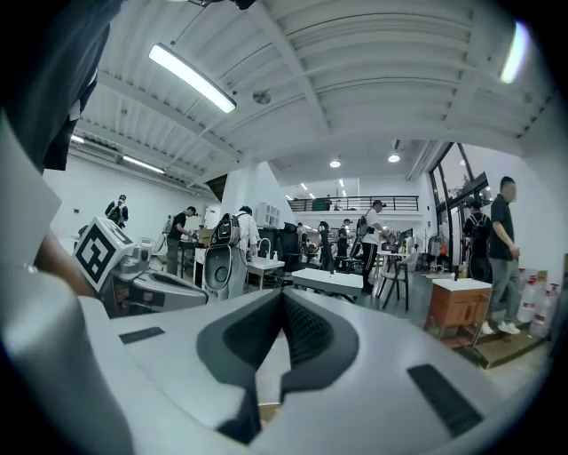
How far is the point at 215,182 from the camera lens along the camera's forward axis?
3894 millimetres

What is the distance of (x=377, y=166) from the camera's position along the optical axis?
5.672m

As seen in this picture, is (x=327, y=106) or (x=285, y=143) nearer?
(x=327, y=106)

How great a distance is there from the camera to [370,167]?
5.897 meters

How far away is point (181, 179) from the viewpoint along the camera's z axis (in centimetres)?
403.8

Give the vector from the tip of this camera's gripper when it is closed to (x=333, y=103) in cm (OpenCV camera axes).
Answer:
(63.2, -163.8, 123.4)

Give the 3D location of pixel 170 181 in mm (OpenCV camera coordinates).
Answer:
(-4090, -1530, 3797)

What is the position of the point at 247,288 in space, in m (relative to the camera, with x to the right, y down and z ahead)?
(-0.637, 1.061, 2.059)

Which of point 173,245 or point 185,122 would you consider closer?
point 185,122

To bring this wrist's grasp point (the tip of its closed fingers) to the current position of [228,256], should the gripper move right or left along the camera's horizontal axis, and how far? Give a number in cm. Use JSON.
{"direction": "left", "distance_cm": 60.4}

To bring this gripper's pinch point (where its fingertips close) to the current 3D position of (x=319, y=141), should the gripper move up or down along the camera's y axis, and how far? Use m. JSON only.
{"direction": "up", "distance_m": 1.323}

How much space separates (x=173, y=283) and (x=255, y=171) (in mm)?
2749

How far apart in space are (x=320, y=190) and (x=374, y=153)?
3892mm

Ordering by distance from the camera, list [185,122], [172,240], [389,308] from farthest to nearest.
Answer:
[172,240], [185,122], [389,308]

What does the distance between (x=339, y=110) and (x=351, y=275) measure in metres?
2.119

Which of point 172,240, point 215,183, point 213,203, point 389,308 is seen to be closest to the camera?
point 389,308

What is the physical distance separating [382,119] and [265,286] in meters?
3.122

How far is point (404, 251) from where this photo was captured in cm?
188.2

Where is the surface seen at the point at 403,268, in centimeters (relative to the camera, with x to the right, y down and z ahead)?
(152.9, 57.4, 135.7)

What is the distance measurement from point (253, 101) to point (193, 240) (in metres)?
3.048

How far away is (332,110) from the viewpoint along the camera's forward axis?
4.772ft

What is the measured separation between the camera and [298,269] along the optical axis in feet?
6.684

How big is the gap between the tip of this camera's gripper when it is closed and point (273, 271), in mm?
1839

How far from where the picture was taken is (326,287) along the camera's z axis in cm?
116.8

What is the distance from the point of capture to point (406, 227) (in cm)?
511.3

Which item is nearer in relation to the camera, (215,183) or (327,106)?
(327,106)

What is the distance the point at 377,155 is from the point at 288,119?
5.448 m
